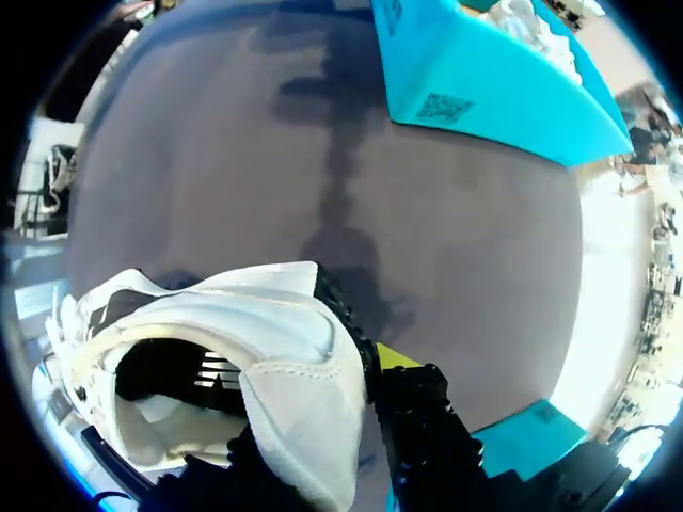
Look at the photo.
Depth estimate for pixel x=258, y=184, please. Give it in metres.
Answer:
0.184 m
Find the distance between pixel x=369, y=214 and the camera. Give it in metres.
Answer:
0.195 m
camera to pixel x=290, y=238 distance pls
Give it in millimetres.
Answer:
191 mm
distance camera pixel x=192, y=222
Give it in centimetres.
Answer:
18.0 cm
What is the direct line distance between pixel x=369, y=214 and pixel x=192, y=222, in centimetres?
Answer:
17.7 cm
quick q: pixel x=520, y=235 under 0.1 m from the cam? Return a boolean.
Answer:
False
